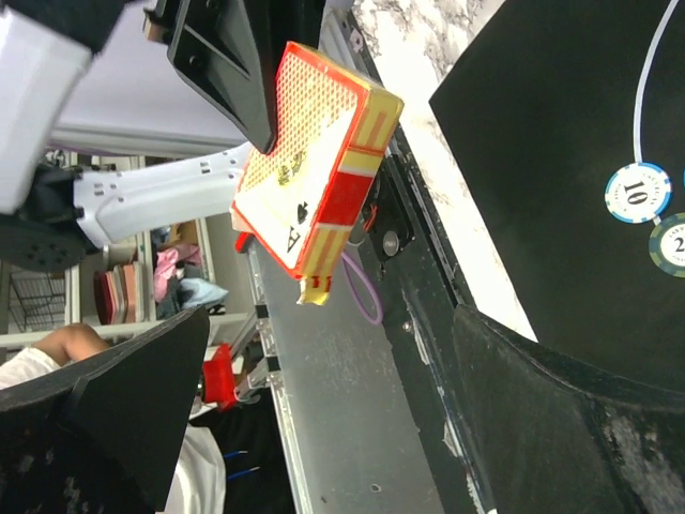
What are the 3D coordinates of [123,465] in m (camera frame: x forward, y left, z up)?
(0.092, 0.050, -0.046)

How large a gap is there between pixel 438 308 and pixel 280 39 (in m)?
0.318

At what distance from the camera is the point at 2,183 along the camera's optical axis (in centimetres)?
33.6

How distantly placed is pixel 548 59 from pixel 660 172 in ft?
0.424

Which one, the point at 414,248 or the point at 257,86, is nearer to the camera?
the point at 257,86

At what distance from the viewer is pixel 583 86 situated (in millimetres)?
307

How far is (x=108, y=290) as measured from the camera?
1.967 m

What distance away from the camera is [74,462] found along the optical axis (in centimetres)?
7.6

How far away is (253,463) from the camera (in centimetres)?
103.0

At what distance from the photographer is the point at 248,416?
1.088 m

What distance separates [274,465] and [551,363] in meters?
1.095

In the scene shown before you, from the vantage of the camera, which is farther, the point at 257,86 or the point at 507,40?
the point at 507,40

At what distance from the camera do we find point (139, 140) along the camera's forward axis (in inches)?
27.80

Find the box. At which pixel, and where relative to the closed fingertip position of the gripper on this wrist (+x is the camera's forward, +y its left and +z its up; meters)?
[310,171], offset (0.028, 0.009, 0.057)

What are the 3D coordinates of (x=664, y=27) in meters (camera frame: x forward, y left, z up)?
(0.263, -0.201, 0.147)

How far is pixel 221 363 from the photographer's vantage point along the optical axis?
108.7 cm

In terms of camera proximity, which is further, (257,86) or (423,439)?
(423,439)

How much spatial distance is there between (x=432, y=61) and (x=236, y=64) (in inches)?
12.14
